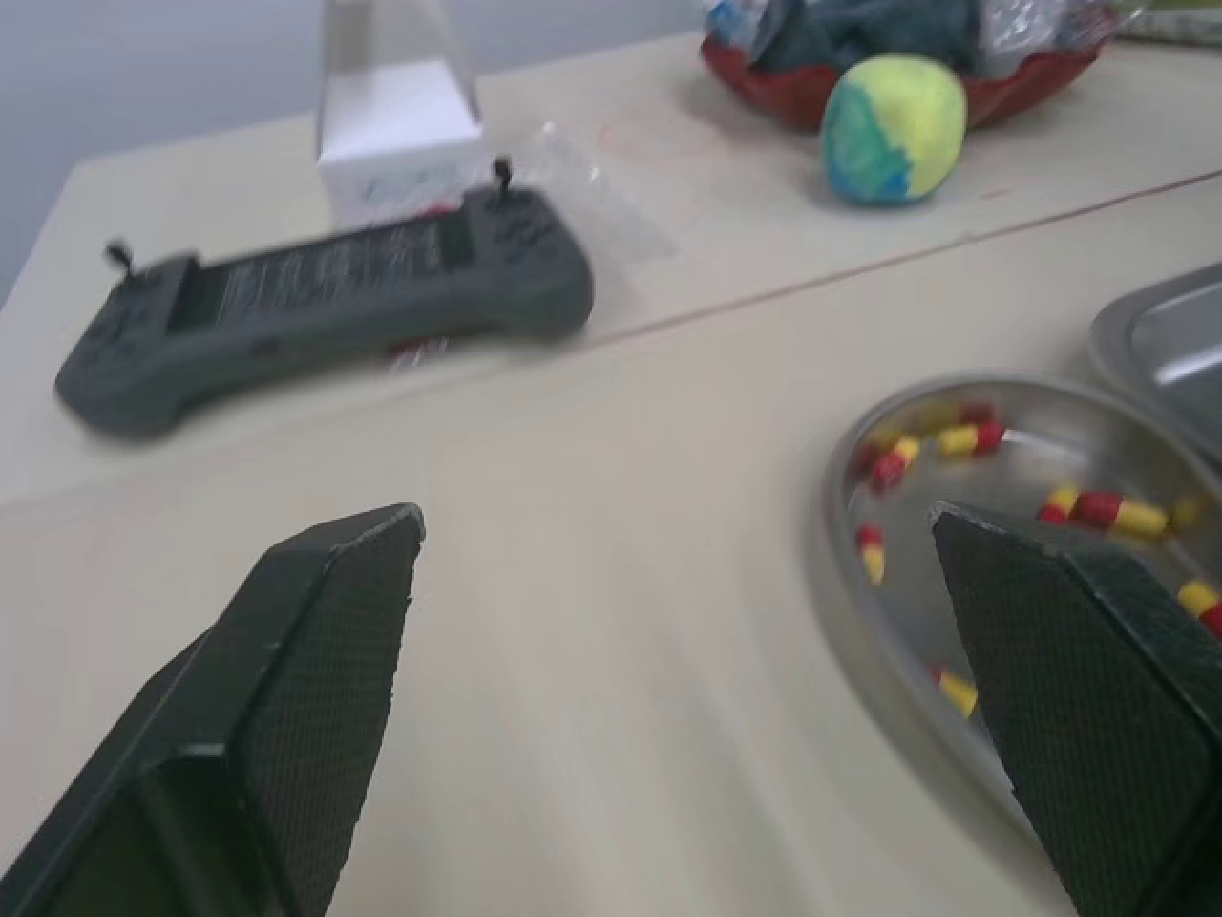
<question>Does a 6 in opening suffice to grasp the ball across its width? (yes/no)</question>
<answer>Yes.</answer>
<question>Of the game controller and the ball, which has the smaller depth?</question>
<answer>The game controller.</answer>
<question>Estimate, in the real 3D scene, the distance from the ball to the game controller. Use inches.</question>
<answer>10.6 in.</answer>
